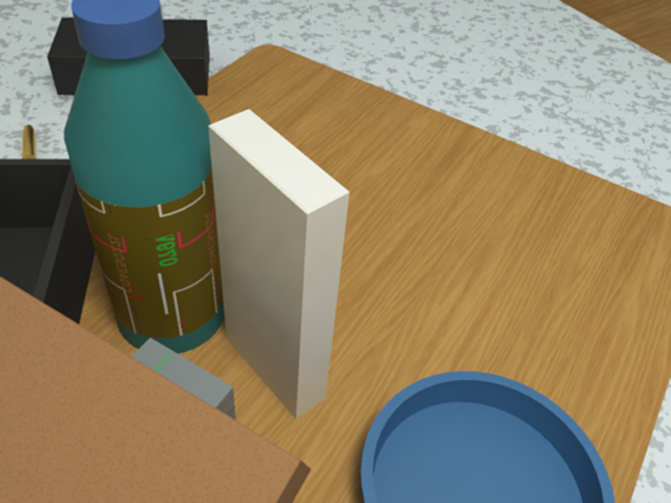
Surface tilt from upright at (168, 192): 0 degrees
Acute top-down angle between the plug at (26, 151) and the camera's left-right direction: 73 degrees
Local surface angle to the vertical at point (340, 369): 90 degrees
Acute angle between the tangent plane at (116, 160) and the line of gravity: 25 degrees
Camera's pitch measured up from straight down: 43 degrees
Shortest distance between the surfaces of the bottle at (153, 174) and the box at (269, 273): 8 mm
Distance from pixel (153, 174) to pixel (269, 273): 59 mm
